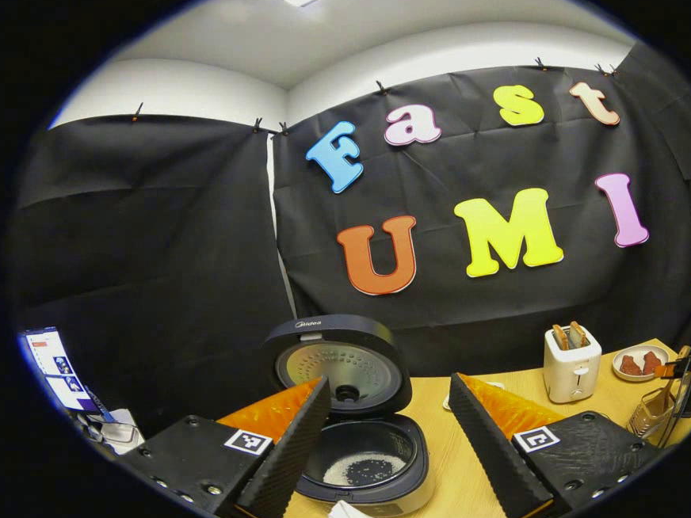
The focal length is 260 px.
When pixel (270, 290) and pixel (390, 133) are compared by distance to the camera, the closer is pixel (390, 133).
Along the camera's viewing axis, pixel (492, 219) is 66.7 cm out.
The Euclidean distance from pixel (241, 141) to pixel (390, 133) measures 68.6 cm.
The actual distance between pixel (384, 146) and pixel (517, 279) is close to 72.6 cm.
